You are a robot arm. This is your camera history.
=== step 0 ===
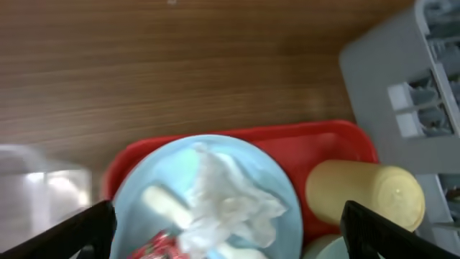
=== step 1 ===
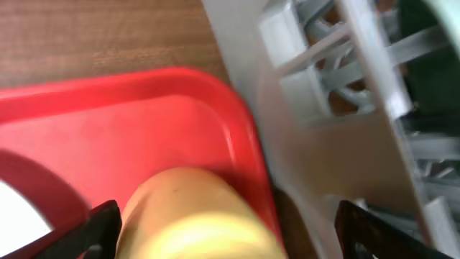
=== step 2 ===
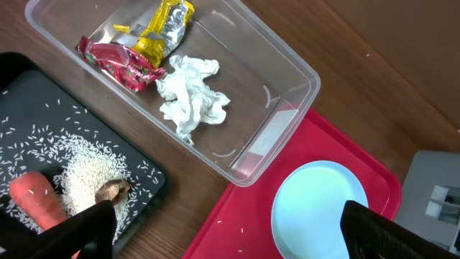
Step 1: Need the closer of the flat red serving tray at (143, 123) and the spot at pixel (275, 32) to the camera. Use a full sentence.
Of the flat red serving tray at (143, 123) and the spot at pixel (275, 32), the camera is closer to the spot at pixel (275, 32).
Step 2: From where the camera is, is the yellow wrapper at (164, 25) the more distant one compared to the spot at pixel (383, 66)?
Nope.
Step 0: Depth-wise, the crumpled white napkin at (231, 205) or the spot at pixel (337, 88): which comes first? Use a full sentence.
The nearer to the camera, of the crumpled white napkin at (231, 205) and the spot at pixel (337, 88), is the crumpled white napkin at (231, 205).
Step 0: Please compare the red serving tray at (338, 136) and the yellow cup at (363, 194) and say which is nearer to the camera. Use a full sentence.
Comparing the red serving tray at (338, 136) and the yellow cup at (363, 194), the smaller distance from the camera belongs to the yellow cup.
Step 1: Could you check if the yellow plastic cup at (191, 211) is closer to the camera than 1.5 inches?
Nope.
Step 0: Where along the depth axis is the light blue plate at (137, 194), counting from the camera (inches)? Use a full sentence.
Along the camera's viewing axis, the light blue plate at (137, 194) is 8.8 inches out.
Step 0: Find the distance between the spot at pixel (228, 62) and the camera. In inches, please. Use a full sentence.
The spot at pixel (228, 62) sits 11.0 inches from the camera.
